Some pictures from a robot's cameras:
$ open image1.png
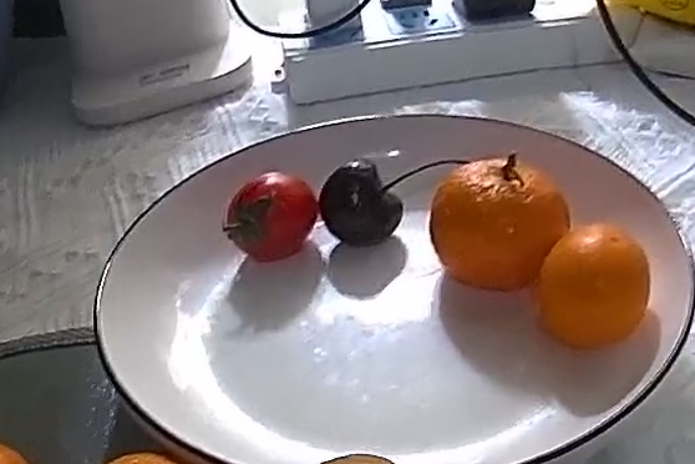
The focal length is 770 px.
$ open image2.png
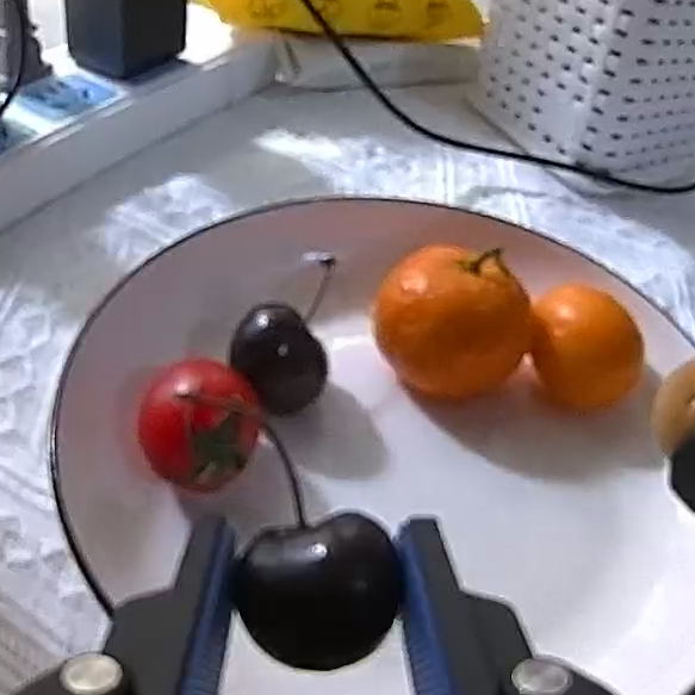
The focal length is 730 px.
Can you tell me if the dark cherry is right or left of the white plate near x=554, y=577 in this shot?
Left.
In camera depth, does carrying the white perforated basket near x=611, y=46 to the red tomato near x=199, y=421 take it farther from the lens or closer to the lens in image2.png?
Closer.
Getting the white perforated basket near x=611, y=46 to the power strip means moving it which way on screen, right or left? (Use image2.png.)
Left.
